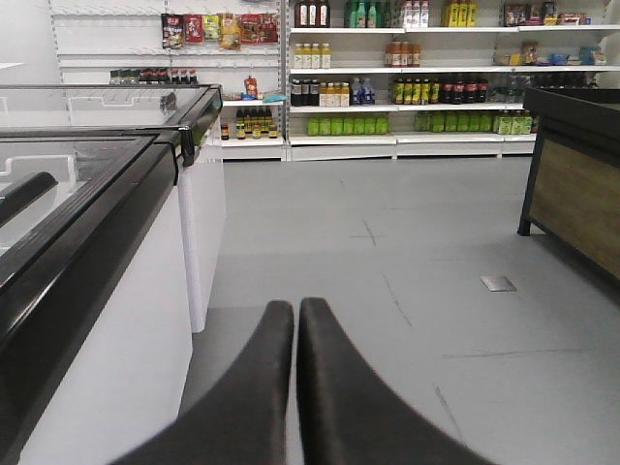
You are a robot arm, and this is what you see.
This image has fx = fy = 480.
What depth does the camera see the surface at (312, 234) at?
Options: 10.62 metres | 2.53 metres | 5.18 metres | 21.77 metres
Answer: 2.53 metres
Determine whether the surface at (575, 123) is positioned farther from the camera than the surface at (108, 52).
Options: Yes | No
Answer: No
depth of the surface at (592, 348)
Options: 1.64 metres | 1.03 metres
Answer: 1.64 metres
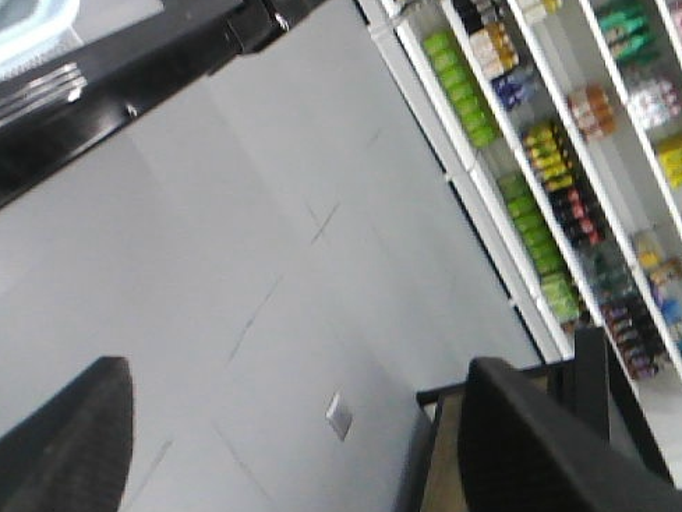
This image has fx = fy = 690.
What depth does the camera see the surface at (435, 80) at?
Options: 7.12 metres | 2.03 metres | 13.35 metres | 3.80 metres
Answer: 3.80 metres
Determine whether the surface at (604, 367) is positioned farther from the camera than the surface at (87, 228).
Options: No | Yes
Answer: Yes
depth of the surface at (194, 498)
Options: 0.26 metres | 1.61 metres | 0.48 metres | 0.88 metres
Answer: 1.61 metres
